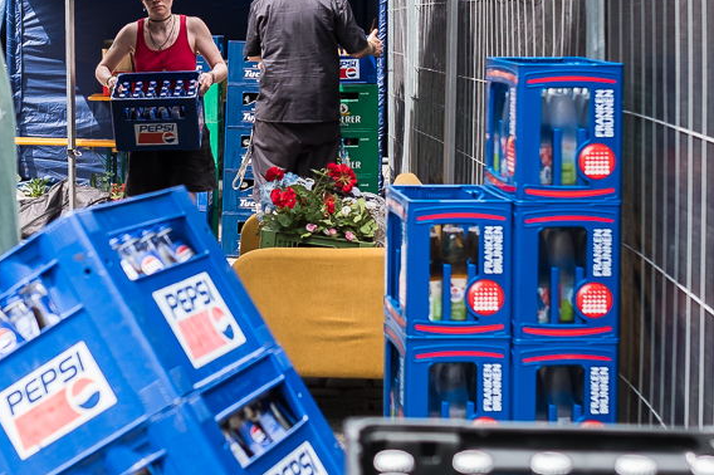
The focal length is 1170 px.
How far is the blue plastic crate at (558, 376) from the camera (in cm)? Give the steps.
Opposite edges: (513, 381), (617, 381)
True size ~ 32.0 cm
Size in pixels = 617 - 513 = 104 px
Depth = focal length * true size / size in pixels = 1170 * 32.0 / 104 = 360.0 cm
